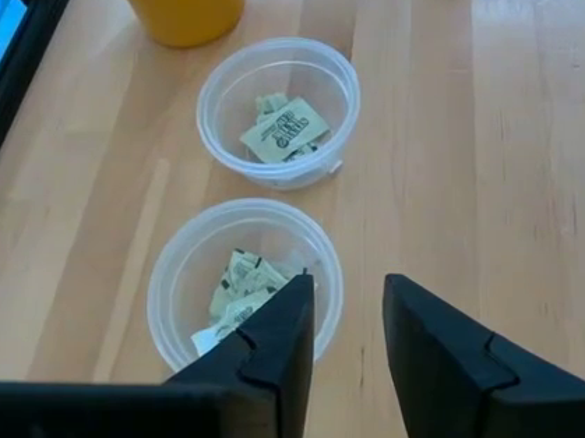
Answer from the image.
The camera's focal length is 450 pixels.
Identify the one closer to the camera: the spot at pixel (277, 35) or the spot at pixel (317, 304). The spot at pixel (317, 304)
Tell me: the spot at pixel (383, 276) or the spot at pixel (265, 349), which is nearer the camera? The spot at pixel (265, 349)
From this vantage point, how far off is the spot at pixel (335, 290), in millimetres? Roughly 234 millimeters
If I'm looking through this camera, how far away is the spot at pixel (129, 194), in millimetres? Roughly 340 millimeters
